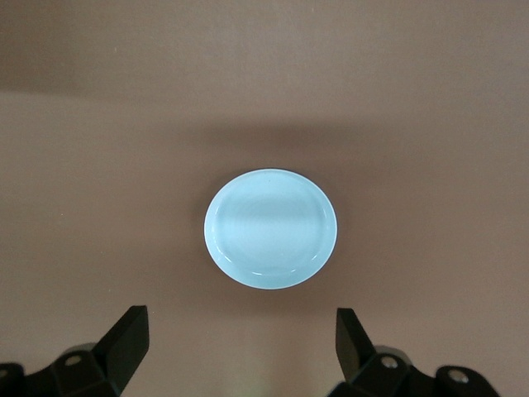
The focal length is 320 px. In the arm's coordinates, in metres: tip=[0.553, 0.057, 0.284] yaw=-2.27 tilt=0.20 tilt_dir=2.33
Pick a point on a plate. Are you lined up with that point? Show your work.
Plate: pixel (270, 227)
Spot straight below the gripper: (260, 178)
Error right in the image ≈ 0.013 m
Error up in the image ≈ -0.074 m
Image right, in the arm's axes = (cos(yaw), sin(yaw)) = (cos(-2.27), sin(-2.27)) = (-0.644, -0.765)
Image up, in the arm's axes = (-sin(yaw), cos(yaw)) = (0.765, -0.644)
Move = error right × image right + error up × image up = 0.013 × (-0.644, -0.765) + (-0.074) × (0.765, -0.644) = (-0.065, 0.038) m
Target = tip + move = (0.553, 0.057) + (-0.065, 0.038) = (0.488, 0.095) m
Distance to move = √((-0.065)² + 0.038²) = 0.075 m
Lined up (within 0.02 m)? 0.075 ≥ 0.02, so no
